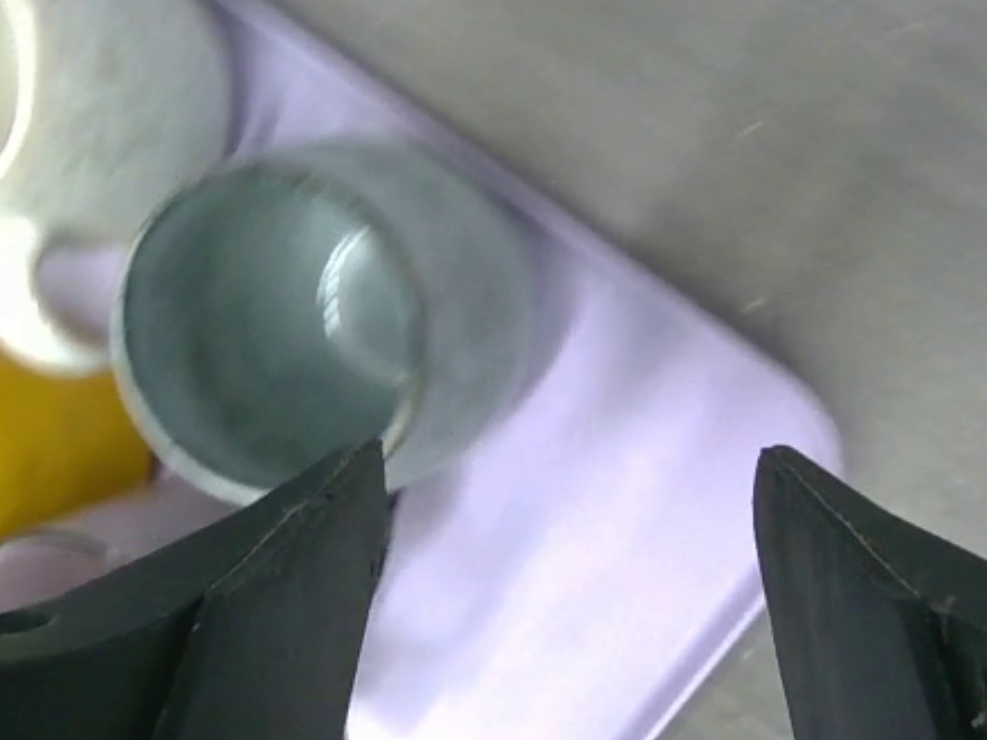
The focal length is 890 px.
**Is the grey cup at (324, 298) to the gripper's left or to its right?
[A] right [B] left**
B

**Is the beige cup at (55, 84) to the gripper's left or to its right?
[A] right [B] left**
B

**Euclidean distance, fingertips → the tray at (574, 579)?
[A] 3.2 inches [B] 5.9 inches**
B

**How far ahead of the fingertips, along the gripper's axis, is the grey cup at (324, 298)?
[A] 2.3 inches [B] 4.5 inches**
B

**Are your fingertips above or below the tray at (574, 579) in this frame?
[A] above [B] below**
A

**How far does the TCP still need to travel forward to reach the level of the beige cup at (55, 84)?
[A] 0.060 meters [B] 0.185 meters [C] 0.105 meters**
C

